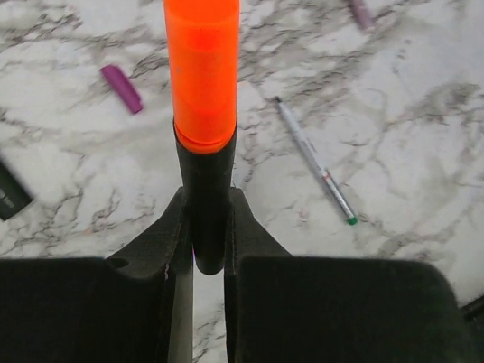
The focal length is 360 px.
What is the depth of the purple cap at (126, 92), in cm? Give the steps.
True span ≈ 4.1 cm
Edges: (107, 66), (140, 110)
Span in the image = √((140 − 107)² + (110 − 66)²) = 55 px
Distance from the camera = focal length × true span ÷ span in the image = 360 × 4.1 ÷ 55 = 26.8 cm
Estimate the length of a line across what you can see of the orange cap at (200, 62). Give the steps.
True span ≈ 1.5 cm
Edges: (170, 62), (237, 62)
Span in the image = 237 − 170 = 67 px
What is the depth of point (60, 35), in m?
0.272
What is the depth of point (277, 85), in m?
0.318
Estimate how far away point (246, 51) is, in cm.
31.2
